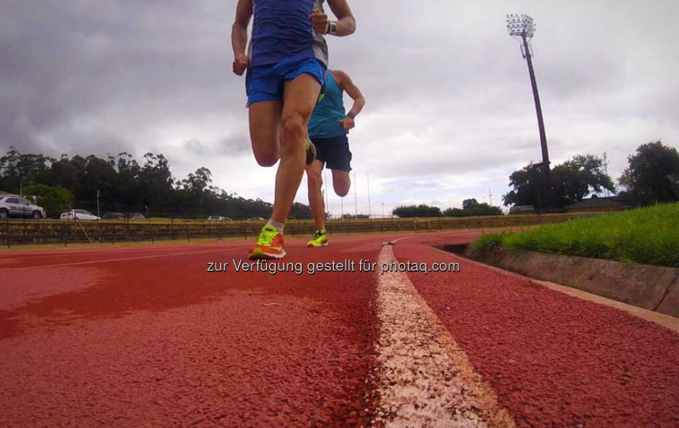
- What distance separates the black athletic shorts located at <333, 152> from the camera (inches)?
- 136.4in
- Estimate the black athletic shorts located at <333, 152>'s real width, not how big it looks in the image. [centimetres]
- 37.2cm
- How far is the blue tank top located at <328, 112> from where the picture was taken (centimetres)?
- 347.6cm
